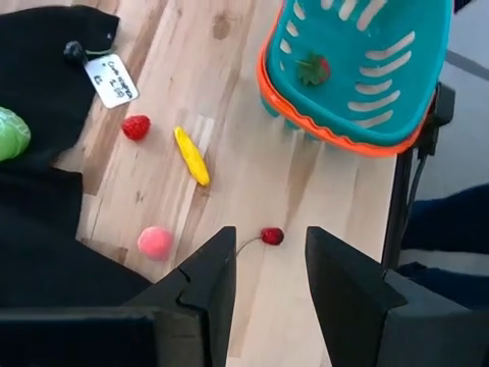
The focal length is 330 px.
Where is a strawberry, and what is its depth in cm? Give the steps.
Location: (136, 127)
Edges: (121, 128), (149, 128)
Size in the image = 149 - 121 = 28 px
Real size ~ 2.6 cm
Depth = focal length * real size / size in the image = 330 * 2.6 / 28 = 30.6 cm
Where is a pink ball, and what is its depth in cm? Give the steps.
Location: (155, 241)
Edges: (137, 237), (171, 247)
Size in the image = sqrt((171 - 137)**2 + (247 - 237)**2) = 35 px
Real size ~ 3.2 cm
Depth = focal length * real size / size in the image = 330 * 3.2 / 35 = 30.2 cm
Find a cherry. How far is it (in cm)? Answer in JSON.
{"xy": [270, 236], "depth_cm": 34.2}
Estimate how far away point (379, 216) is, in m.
0.391
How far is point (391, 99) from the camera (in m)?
0.364
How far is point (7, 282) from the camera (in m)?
0.273
